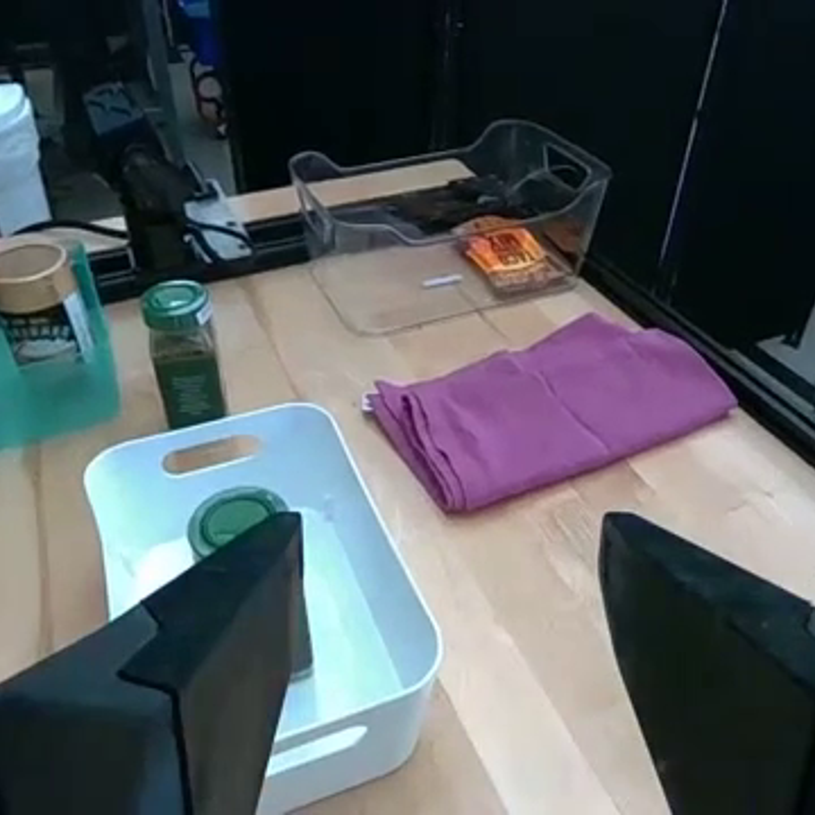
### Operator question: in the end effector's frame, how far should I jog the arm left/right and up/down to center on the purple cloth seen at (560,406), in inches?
4.7 to the right, then 4.9 down

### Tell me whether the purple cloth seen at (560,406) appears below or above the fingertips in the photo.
above

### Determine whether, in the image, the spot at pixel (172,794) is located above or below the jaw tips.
below

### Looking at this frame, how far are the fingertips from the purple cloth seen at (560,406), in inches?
17.1

